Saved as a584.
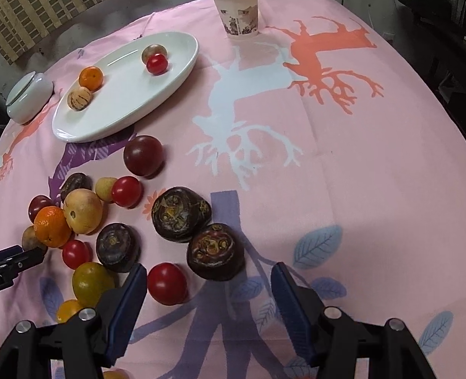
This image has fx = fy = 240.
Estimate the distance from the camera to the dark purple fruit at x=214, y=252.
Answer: 0.161 m.
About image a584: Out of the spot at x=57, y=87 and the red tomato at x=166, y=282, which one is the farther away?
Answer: The spot at x=57, y=87.
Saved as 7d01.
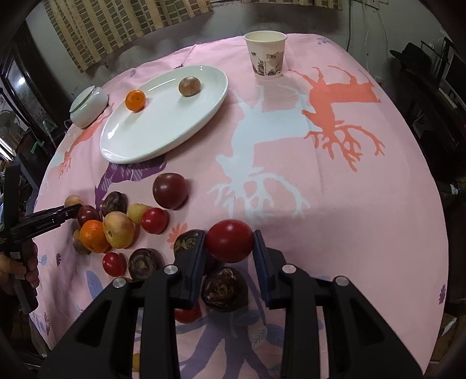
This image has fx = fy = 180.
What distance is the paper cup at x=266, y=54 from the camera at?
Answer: 0.223 m.
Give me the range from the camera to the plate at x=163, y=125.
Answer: 0.271 m.
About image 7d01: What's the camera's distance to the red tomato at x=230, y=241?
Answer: 0.108 m.
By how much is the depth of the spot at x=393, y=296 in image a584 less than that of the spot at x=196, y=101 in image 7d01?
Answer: 0.147 m.
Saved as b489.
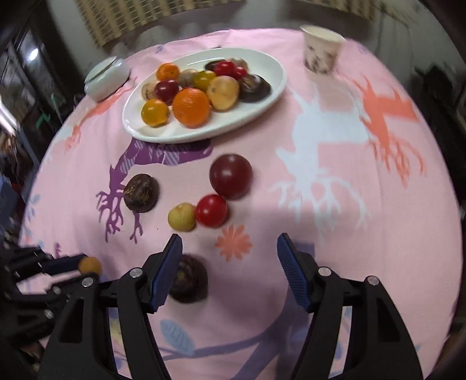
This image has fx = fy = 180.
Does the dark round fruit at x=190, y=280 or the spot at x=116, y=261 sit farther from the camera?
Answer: The spot at x=116, y=261.
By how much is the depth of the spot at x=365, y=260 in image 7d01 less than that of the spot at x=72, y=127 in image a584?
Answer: 0.167 m.
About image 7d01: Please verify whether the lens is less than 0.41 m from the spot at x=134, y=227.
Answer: Yes.
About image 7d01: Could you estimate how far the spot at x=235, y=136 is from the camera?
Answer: 0.229 m.
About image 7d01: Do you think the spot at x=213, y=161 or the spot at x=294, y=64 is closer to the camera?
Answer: The spot at x=213, y=161.
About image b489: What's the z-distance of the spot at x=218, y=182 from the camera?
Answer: 0.151 m.
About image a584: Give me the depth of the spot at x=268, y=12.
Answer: 0.356 m.
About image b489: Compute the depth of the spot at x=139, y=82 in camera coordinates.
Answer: 0.318 m.
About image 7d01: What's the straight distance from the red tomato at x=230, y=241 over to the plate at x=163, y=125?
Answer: 0.242 m.
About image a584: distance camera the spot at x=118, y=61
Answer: 0.357 m.
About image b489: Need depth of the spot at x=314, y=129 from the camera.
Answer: 0.190 m.
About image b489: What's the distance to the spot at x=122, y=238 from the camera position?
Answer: 0.174 m.
